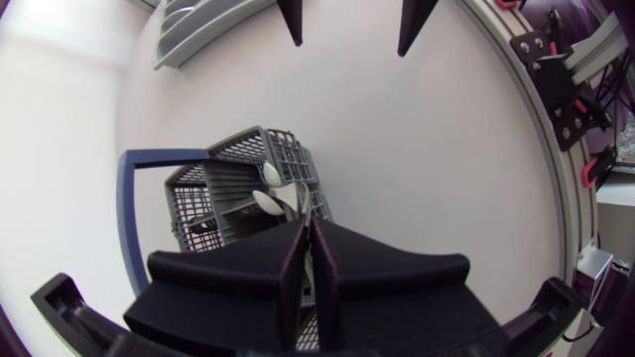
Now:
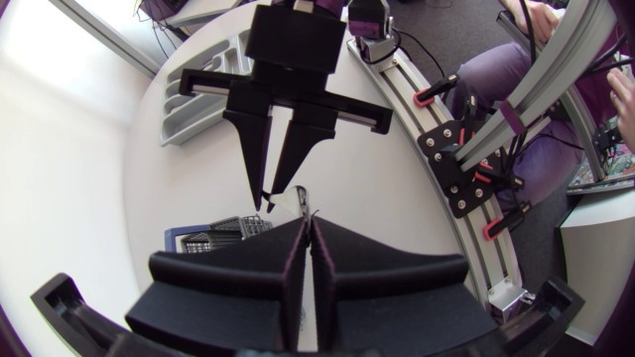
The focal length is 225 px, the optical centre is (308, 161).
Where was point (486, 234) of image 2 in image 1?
[585, 178]
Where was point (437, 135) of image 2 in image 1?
[529, 42]
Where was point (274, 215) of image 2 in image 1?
[314, 140]
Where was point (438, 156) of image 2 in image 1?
[536, 66]
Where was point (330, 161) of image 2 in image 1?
[398, 60]
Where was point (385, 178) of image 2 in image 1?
[474, 88]
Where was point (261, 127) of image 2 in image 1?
moved
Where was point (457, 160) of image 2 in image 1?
[568, 69]
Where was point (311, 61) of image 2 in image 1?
moved
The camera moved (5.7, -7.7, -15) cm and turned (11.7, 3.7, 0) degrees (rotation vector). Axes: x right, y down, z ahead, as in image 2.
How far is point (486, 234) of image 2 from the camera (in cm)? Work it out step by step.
Same point in image 1: (585, 178)
Lens distortion: too large to triangulate
Depth by eye ~ 27.4 cm
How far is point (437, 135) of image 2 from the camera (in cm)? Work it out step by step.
Same point in image 1: (529, 42)
Lens distortion: too large to triangulate
Depth by eye ~ 34.7 cm
